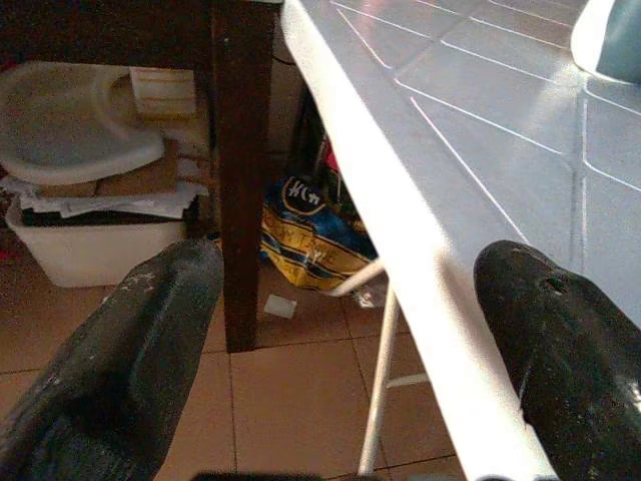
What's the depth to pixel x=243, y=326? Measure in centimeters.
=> 79.9
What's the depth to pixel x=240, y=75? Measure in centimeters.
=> 42.1
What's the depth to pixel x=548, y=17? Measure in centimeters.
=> 39.9
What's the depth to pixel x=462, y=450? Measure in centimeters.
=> 12.5
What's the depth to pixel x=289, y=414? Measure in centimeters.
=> 77.5
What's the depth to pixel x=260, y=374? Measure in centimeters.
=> 82.0
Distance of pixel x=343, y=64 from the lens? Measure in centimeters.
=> 24.2
